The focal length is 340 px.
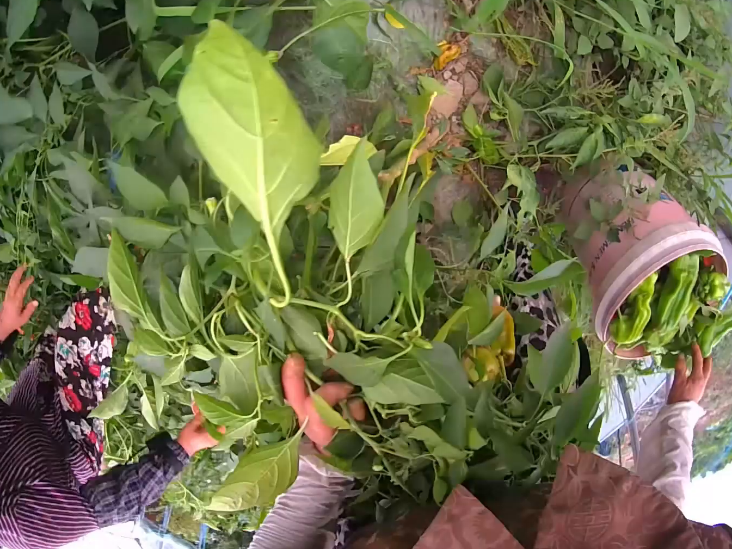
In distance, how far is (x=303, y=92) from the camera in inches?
20.45

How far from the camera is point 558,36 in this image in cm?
30.8

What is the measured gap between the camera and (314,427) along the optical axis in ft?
0.945

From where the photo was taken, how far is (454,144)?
592 millimetres

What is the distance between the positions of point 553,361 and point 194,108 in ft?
1.089

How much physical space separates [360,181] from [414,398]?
0.168 metres

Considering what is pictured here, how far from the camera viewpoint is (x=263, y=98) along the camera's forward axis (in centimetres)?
14.7

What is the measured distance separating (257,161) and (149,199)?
17.0 centimetres

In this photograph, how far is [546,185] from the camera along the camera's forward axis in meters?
0.687

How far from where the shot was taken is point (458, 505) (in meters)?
0.122

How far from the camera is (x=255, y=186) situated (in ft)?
0.509

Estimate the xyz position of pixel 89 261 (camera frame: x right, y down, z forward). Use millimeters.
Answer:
(-321, -12, 291)

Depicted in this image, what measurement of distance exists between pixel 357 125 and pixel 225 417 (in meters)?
0.549

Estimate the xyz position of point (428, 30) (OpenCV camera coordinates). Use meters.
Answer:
(0.112, -0.420, 0.457)

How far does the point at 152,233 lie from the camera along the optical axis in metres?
0.277

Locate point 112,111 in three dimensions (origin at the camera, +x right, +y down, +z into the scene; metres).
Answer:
(-0.311, -0.198, 0.286)

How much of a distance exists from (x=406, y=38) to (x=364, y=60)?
85 mm
